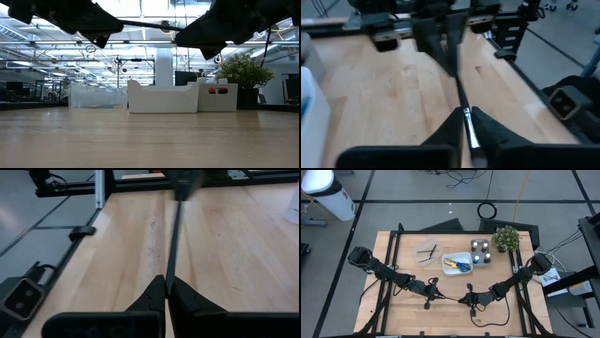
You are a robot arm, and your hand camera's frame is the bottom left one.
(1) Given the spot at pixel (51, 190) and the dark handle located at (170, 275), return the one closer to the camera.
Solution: the dark handle located at (170, 275)
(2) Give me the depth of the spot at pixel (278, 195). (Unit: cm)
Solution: 40.5 centimetres
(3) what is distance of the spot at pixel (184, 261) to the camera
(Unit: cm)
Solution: 26.1 centimetres
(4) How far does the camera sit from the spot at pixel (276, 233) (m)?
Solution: 0.296 metres
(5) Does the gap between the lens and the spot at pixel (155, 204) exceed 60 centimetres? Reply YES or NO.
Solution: NO
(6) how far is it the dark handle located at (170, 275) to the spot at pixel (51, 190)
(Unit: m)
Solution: 0.625 metres
